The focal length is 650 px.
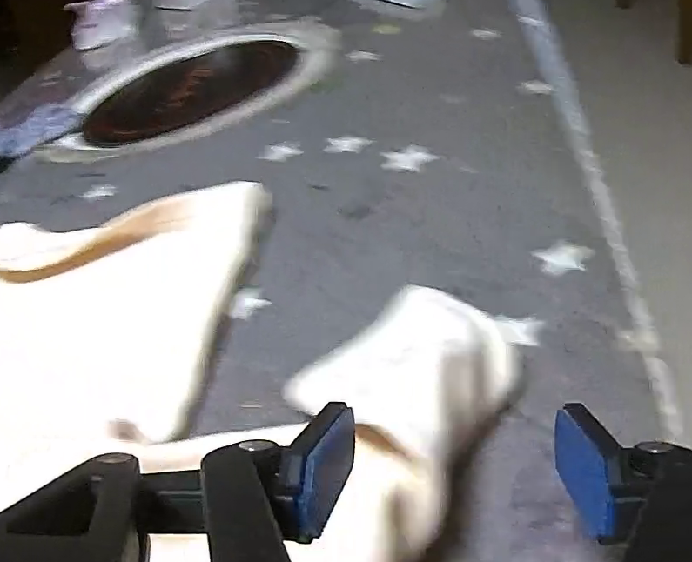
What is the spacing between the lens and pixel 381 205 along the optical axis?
356 millimetres

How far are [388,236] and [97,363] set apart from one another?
15.8 cm

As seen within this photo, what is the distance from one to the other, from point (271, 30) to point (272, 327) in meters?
0.502

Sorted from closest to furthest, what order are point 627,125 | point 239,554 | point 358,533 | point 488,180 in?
point 239,554 → point 358,533 → point 488,180 → point 627,125

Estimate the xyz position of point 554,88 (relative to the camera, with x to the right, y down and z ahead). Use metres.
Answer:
(0.147, -0.140, 0.435)

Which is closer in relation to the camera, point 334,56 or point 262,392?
point 262,392

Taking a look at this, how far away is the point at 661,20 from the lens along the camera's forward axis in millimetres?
2323

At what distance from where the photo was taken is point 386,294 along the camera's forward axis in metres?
0.296

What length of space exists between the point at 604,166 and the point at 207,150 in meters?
1.338

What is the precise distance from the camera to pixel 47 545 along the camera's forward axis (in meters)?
0.066

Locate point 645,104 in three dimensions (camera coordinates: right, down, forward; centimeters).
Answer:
(89.7, -53.9, 176.3)

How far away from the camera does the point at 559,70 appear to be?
1.514ft

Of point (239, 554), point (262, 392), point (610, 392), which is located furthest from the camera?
point (262, 392)

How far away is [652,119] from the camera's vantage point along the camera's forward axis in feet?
5.523

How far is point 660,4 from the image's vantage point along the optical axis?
2485 millimetres

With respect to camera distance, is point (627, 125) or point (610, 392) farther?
point (627, 125)

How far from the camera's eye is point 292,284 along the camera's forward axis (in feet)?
1.041

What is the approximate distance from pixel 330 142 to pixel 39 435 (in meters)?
0.265

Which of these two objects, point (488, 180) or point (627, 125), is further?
point (627, 125)

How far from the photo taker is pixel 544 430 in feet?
0.720

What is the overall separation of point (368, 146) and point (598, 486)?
33.9 cm

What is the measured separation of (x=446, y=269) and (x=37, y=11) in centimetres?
404.5

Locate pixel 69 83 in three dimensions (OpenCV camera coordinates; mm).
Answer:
(-353, -238, 731)
